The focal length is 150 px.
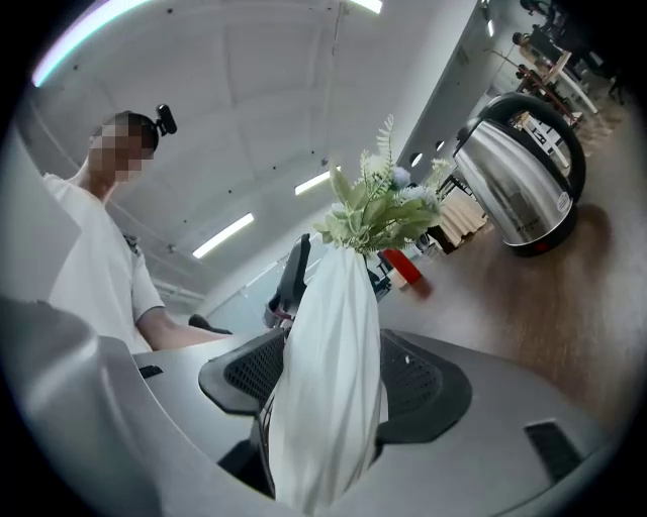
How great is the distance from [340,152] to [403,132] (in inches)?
63.81

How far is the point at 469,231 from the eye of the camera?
182.9 cm

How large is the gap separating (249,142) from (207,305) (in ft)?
10.996

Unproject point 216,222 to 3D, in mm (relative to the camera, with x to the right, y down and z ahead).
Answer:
(-2279, -685, 2633)

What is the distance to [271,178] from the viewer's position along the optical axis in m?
2.877

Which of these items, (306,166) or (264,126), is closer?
(264,126)

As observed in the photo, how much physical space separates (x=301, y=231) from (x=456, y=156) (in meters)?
3.612

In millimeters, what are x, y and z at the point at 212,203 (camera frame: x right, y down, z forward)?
(-2160, -982, 2331)

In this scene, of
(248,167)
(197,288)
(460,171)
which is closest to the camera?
(460,171)

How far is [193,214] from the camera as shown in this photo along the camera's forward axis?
2.172 meters

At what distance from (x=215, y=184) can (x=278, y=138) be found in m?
1.386

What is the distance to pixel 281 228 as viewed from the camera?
11.798 feet

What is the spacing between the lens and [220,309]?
109.05 inches

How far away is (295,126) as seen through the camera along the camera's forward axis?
7.592 ft

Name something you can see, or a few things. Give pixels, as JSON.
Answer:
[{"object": "white vase", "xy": [330, 303]}]

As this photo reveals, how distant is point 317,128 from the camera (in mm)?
2600

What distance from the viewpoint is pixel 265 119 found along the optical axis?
73.57 inches

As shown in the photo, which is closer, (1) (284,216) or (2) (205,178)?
(2) (205,178)
